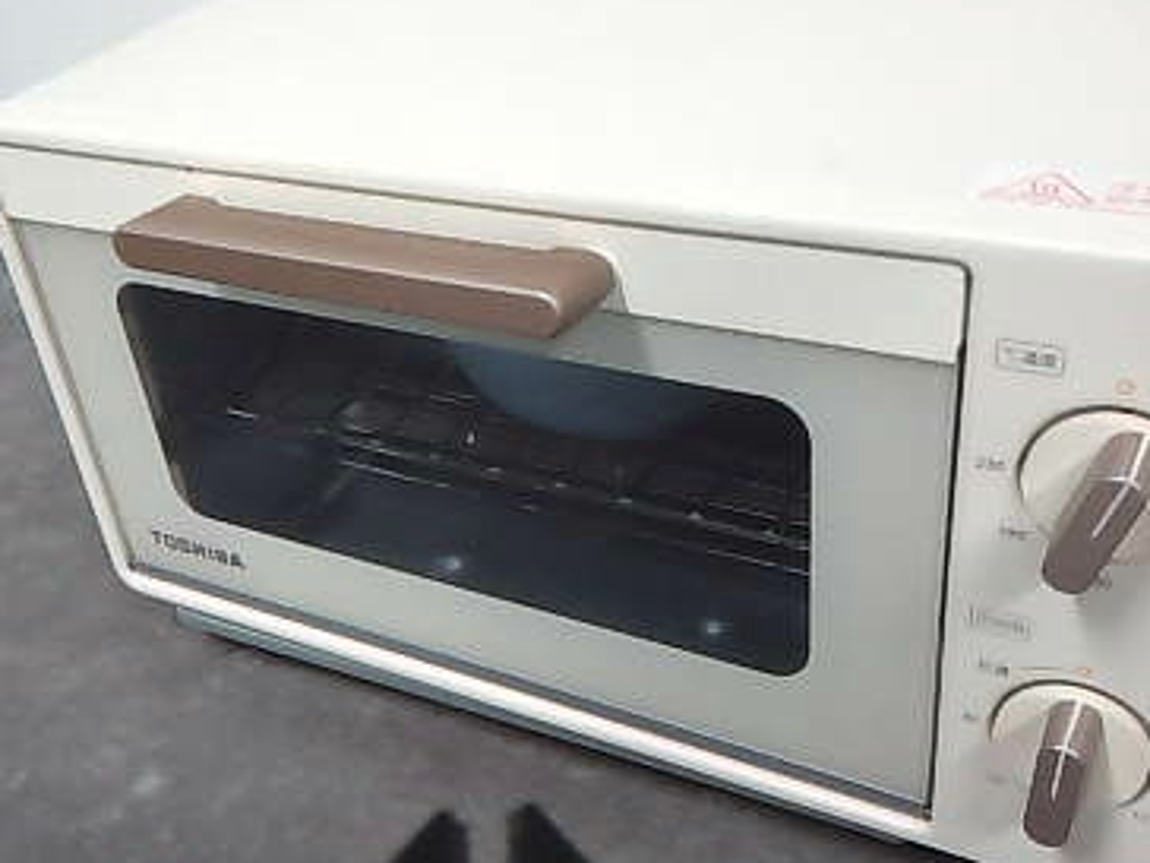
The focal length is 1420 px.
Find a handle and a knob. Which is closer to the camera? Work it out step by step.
Handle: pixel (522, 292), depth ≈ 31.9 cm
Knob: pixel (1110, 482), depth ≈ 27.7 cm
Comparison: 27.7 < 31.9
Closer to the camera: knob
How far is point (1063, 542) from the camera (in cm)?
29.0
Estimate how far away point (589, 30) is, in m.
0.423
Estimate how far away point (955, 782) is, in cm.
36.5
